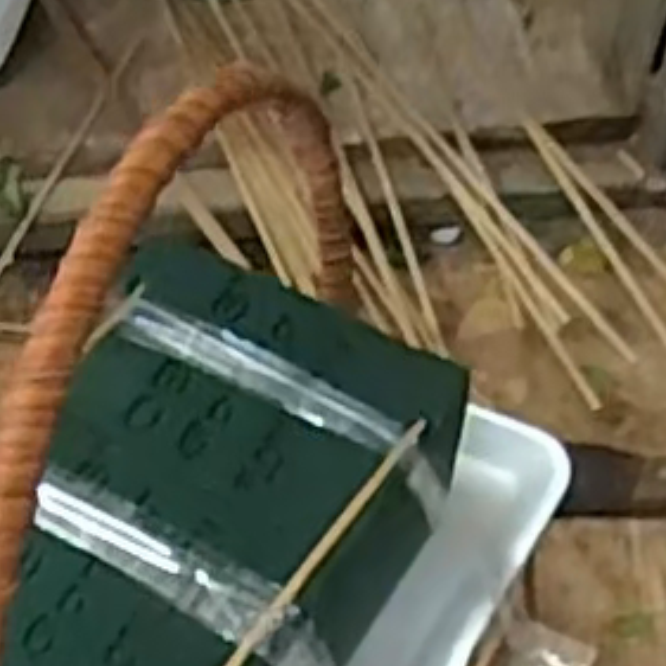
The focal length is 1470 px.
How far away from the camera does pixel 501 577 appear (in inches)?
18.27

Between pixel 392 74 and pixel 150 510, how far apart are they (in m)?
0.45

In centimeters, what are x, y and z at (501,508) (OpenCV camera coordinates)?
(5.6, 5.8, 49.2)

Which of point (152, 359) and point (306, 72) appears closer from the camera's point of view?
point (152, 359)

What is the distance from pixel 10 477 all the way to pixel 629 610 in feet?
1.27

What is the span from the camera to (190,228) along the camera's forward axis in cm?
74.8

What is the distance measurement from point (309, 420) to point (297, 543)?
41 mm

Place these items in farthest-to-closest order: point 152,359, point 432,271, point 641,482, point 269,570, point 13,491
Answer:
point 432,271, point 641,482, point 152,359, point 269,570, point 13,491

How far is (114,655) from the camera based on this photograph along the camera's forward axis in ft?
1.22

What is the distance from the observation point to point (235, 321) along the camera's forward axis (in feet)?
1.48

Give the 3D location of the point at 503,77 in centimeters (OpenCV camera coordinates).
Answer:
(8.9, -13.5, 80.7)

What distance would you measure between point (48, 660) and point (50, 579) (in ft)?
0.08

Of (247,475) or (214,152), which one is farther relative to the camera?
(214,152)

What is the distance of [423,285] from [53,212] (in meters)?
0.19

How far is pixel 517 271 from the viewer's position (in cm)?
71.9

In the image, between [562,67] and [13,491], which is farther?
[562,67]

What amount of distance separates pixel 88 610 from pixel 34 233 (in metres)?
0.40

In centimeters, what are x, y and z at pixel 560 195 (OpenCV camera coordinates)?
(11.3, -6.8, 76.3)

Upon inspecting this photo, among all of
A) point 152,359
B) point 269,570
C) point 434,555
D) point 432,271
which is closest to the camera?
point 269,570

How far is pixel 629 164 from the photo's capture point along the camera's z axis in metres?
0.78

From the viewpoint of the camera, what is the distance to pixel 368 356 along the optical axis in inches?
17.45

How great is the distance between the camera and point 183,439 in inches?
16.53

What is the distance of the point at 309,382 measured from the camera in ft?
1.43
